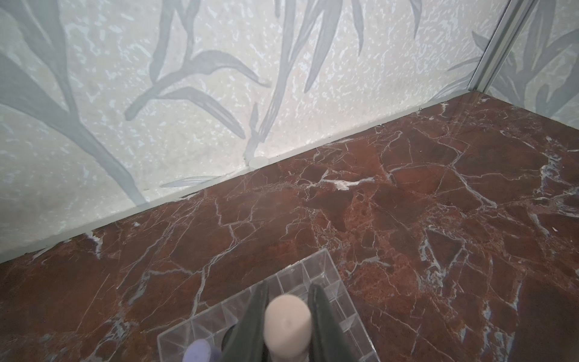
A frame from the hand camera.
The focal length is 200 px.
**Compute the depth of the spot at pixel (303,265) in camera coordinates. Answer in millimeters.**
181 millimeters.

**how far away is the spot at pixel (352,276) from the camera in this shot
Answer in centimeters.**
23.6 centimeters.

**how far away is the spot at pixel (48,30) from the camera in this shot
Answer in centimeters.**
21.3 centimeters.

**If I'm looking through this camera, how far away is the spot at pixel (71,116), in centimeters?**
26.1 centimeters.

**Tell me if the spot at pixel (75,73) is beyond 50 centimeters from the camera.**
No.

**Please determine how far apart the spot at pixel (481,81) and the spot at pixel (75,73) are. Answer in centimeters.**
79.3 centimeters.

